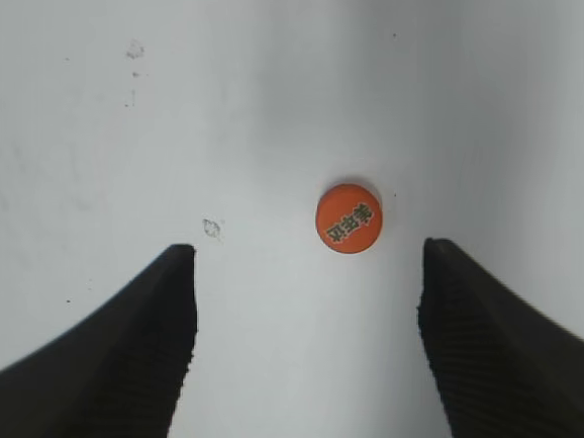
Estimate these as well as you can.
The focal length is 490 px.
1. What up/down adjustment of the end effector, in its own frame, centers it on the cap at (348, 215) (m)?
Down: 0.031 m
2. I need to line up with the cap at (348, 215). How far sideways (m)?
Right: 0.018 m
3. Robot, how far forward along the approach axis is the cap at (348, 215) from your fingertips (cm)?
8.7 cm
